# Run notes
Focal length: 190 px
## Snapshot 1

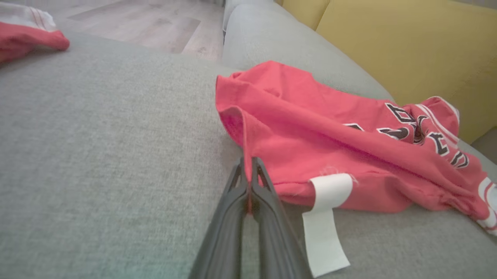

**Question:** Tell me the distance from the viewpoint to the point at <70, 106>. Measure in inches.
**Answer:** About 5.3 in

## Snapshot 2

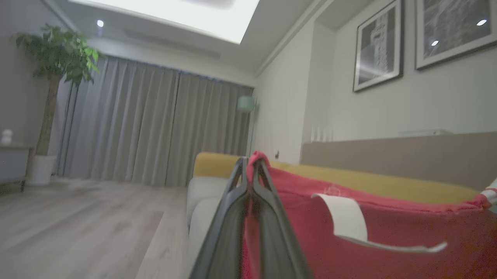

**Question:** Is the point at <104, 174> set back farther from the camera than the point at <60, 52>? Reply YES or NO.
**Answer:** YES

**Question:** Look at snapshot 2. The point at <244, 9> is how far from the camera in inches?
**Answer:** About 86.4 in

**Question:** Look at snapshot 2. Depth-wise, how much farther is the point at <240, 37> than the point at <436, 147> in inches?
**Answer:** About 76.0 in

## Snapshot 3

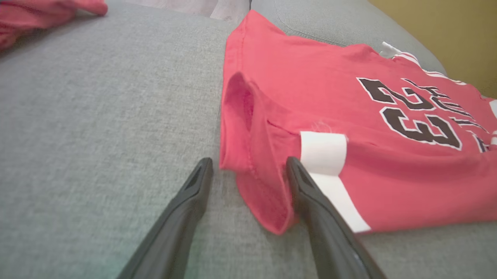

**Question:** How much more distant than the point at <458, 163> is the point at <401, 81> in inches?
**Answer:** About 3.8 in

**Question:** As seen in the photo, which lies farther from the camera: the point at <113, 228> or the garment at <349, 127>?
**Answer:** The garment at <349, 127>

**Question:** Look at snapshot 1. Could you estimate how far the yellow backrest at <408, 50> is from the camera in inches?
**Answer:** About 25.9 in

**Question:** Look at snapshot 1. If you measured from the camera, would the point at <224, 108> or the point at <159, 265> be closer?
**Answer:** The point at <159, 265>

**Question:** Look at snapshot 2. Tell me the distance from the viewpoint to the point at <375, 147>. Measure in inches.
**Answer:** About 42.0 in

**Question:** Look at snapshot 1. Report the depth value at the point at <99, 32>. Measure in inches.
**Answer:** About 41.6 in

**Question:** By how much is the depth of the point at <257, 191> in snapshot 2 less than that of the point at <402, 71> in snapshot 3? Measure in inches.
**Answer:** 6.9 in

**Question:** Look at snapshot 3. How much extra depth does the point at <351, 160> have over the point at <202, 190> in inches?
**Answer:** About 1.5 in

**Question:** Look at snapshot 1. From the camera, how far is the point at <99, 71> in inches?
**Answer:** About 7.0 in

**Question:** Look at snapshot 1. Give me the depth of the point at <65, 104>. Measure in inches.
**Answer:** About 5.3 in

